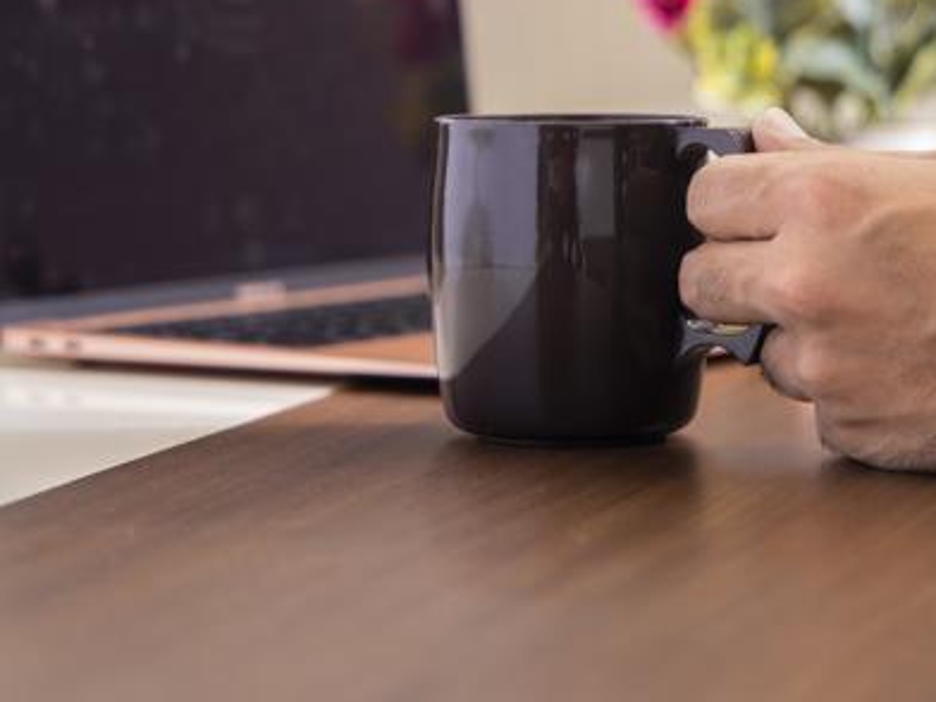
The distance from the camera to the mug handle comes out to 99.8 centimeters.
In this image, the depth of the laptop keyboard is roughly 123.3 centimeters.
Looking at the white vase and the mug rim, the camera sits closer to the mug rim.
